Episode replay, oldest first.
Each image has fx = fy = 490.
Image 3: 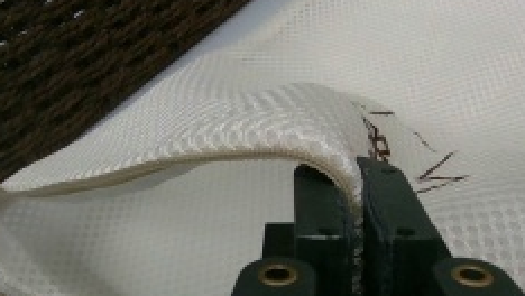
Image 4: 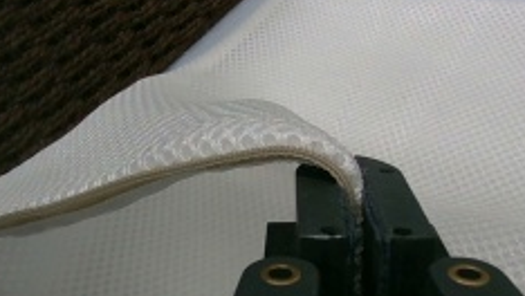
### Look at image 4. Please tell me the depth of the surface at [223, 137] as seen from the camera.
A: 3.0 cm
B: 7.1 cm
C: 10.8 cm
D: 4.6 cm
C

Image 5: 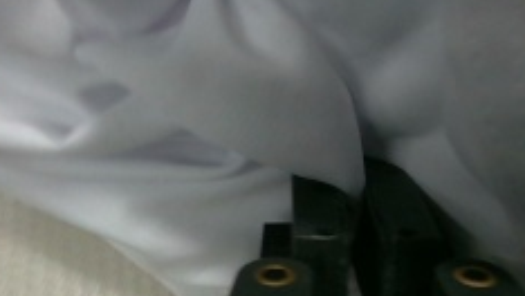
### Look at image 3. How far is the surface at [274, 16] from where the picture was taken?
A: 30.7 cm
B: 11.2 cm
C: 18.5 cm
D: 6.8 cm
A

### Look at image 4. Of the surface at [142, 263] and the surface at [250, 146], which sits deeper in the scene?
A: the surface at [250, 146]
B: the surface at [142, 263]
B

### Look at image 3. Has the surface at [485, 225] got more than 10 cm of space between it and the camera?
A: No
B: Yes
B

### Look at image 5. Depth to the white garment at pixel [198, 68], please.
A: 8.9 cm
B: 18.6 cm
A

